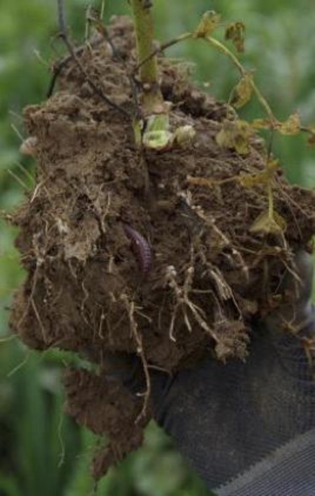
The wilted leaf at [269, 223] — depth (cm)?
94 cm.

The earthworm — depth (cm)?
97 cm.

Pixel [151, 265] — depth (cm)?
97 cm.

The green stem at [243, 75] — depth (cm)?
95 cm.

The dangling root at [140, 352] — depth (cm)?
95 cm.

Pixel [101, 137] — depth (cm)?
98 cm.

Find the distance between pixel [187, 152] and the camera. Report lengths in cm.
98 cm.

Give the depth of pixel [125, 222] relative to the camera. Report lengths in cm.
97 cm.

